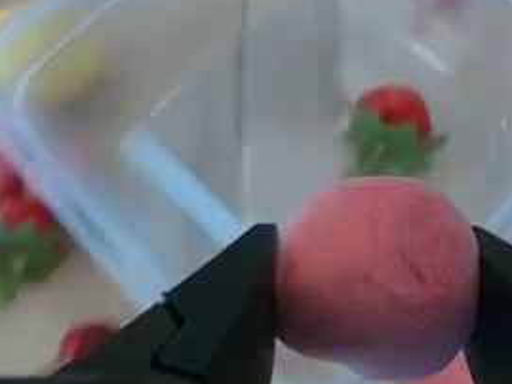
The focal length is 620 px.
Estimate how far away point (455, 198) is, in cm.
24.6
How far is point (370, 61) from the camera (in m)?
0.272
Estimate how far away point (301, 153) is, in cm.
25.6
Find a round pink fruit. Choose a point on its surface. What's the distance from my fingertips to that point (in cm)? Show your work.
Where the fingertips would meet: pixel (365, 251), depth ≈ 11.0 cm
Round pink fruit: pixel (375, 268), depth ≈ 8.8 cm
Forward = object depth - fingertip depth = 8.8 - 11.0 = -2.2 cm
Right of the fingertips ≈ 0.0 cm
Down from the fingertips ≈ -0.1 cm
Total distance = √(forward² + right² + down²) = √((-2.2)² + 0.0² + (-0.1)²) = 2.2 cm
